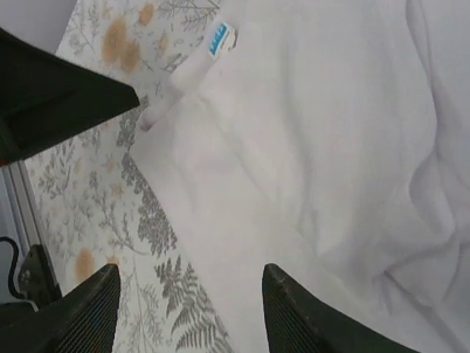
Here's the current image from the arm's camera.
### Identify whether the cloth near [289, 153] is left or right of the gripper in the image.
right

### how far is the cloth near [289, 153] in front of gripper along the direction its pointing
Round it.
11 cm

